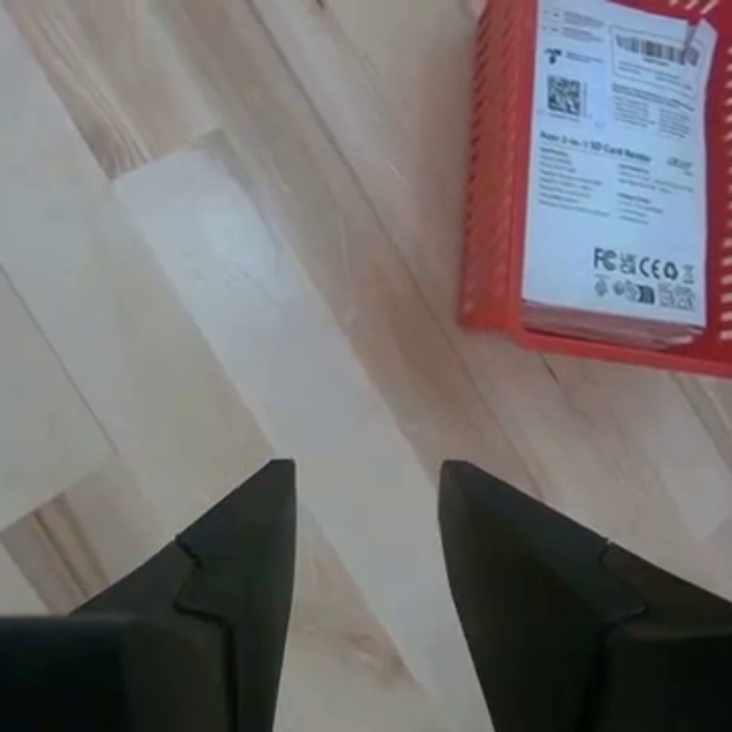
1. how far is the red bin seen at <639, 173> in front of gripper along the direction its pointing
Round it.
0.15 m.
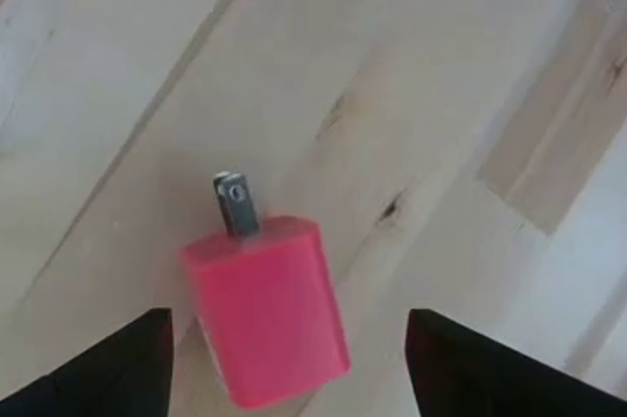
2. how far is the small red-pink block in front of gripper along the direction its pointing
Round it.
0.02 m.
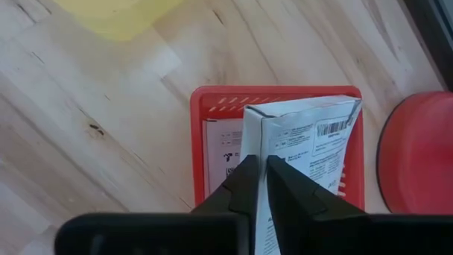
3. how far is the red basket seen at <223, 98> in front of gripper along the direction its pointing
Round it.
0.04 m.
